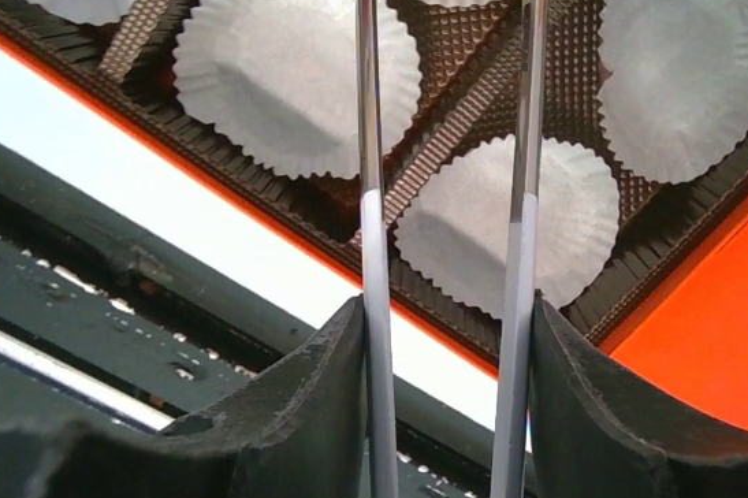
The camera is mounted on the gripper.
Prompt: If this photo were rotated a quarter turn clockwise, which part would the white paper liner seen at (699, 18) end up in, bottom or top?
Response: bottom

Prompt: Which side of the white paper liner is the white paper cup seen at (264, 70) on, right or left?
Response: left

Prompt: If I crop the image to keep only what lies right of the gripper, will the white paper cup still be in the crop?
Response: no

